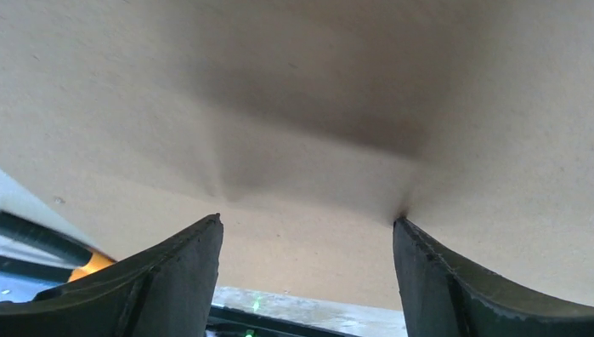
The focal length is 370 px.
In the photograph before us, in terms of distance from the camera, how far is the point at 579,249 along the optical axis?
0.468 ft

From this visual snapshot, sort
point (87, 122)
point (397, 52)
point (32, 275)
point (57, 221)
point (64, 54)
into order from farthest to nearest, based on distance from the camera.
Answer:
point (32, 275)
point (57, 221)
point (87, 122)
point (64, 54)
point (397, 52)

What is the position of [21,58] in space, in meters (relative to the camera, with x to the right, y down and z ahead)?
(-0.081, -0.033, 0.114)

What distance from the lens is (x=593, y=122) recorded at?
0.291 ft

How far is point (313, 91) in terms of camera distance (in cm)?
10.0

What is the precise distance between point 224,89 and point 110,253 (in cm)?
20.1

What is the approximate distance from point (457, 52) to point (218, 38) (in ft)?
0.19

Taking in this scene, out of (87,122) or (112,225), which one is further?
(112,225)

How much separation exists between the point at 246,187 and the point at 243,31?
72 mm

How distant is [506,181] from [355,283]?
133mm

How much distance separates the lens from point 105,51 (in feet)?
0.34

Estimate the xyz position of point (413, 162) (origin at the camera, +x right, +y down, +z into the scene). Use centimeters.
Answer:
(3.8, -0.2, 11.5)

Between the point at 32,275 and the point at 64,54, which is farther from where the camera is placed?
the point at 32,275

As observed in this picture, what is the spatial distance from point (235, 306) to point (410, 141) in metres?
0.30

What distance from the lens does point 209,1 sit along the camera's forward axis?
0.09 m

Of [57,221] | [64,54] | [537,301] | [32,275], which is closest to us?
[537,301]

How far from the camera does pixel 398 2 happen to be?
7.5cm

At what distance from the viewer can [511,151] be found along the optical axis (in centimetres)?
10.3

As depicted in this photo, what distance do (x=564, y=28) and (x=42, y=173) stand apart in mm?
203

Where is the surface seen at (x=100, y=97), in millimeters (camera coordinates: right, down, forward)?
(-62, -23, 121)

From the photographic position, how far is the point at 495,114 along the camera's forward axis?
0.307 ft

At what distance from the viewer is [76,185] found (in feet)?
0.59
